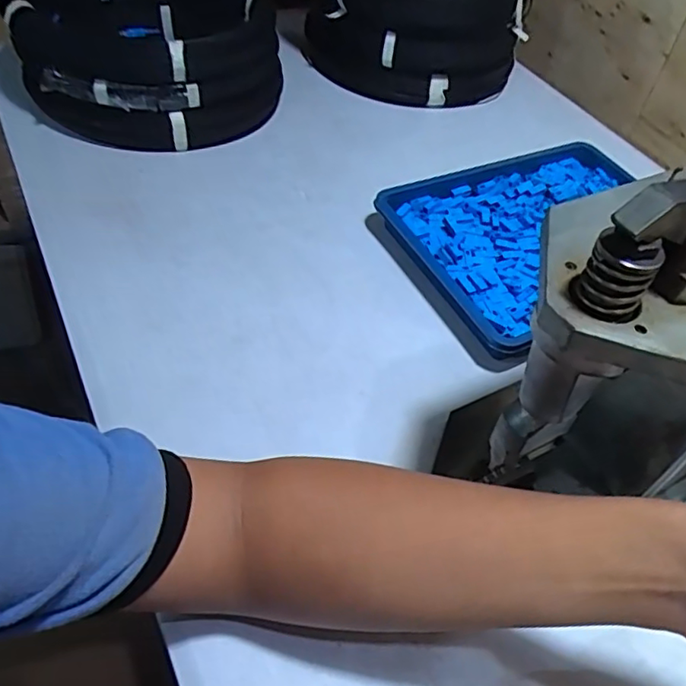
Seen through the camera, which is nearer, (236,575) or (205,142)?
(236,575)

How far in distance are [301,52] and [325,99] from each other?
131mm

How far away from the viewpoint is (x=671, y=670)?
36.9 centimetres

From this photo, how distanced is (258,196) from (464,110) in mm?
352

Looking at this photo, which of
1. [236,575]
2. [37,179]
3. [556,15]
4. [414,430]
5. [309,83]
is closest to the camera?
[236,575]

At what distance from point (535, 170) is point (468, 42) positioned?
0.682ft

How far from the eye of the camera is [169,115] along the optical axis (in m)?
0.65

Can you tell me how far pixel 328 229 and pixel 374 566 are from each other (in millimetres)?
416

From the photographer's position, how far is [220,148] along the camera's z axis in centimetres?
69.9

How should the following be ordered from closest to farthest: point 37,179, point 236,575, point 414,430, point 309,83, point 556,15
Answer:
1. point 236,575
2. point 414,430
3. point 37,179
4. point 309,83
5. point 556,15

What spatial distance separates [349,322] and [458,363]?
0.11 metres

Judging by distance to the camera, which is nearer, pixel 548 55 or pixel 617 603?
pixel 617 603

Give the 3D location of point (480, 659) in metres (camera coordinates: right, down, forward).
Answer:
(0.089, 0.204, 0.368)

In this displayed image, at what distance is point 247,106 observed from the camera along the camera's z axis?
0.69 meters

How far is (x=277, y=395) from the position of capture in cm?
48.3

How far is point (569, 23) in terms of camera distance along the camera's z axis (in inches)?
37.57

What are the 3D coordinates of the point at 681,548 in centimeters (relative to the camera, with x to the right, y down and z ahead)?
(14.7, 9.0, 24.4)

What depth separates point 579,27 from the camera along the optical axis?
0.96 metres

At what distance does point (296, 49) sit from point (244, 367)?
567 mm

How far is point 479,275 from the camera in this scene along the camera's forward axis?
22.77 inches

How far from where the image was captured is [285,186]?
0.67 m

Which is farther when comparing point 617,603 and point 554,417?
point 554,417

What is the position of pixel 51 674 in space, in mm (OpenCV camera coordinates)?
(-225, 257, 467)
